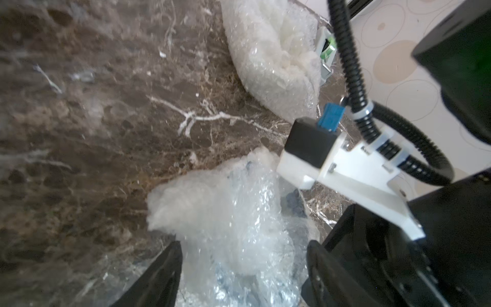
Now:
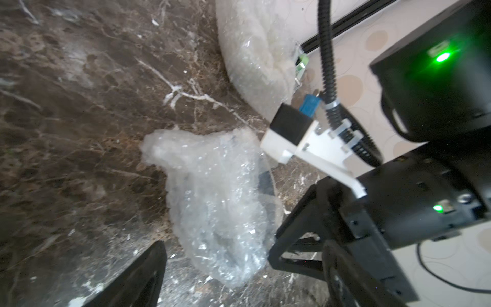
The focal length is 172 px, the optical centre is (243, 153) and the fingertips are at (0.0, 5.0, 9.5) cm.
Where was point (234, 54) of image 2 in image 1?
[243, 64]
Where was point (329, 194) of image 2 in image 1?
[370, 228]
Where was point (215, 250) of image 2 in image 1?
[236, 295]
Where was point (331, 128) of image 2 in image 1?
[366, 141]
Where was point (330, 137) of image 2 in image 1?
[365, 152]
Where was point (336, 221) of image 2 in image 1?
[380, 273]
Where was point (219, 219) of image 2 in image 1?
[237, 260]
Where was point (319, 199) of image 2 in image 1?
[356, 235]
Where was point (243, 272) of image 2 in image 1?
out of view
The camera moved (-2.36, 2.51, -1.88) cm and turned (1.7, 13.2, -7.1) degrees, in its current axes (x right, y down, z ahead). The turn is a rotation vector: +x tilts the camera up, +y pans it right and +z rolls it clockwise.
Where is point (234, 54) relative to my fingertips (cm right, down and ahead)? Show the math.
In image 1: (243, 64)
Lens distortion: small
With the camera's turn undone = (243, 64) rotated by (-1.7, -13.2, 7.1) degrees = (214, 67)
Parallax in x = 214 - 234 = -20 px
Pixels from centre = 214 - 243 = -29 px
Depth = (focal length × move right - pixels from centre × move ahead) / parallax = (172 × (-2.36) - (-29) × (-1.88)) / (-20) = (-405.92 - 54.52) / (-20) = -460.44 / (-20) = 23.0 cm
Right of the camera ≈ -1.1 cm
Down from the camera ≈ -12.4 cm
From the fingertips = (right, down, depth) - fingertips = (-1.1, -12.4, 23.0) - (0.0, 5.0, 9.5) = (-1.1, -17.4, 13.5) cm
If I closed now, would that point be between the fingertips? no
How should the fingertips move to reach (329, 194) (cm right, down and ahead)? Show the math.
In image 1: (370, 228)
Lens distortion: small
With the camera's turn undone = (370, 228) rotated by (-1.7, -13.2, 7.1) degrees = (309, 236)
Parallax in y = 236 - 194 = 42 px
Pixels from centre = 236 - 153 = 83 px
Depth = (focal length × move down - pixels from centre × move ahead) / parallax = (172 × 2.51 - 83 × (-1.88)) / 42 = (431.72 - (-156.04)) / 42 = 587.76 / 42 = 14.0 cm
Right of the camera ≈ 7.0 cm
Down from the camera ≈ 3.1 cm
From the fingertips = (right, down, depth) - fingertips = (7.0, 3.1, 14.0) - (0.0, 5.0, 9.5) = (7.0, -1.9, 4.5) cm
If I closed now, would that point be between the fingertips? no
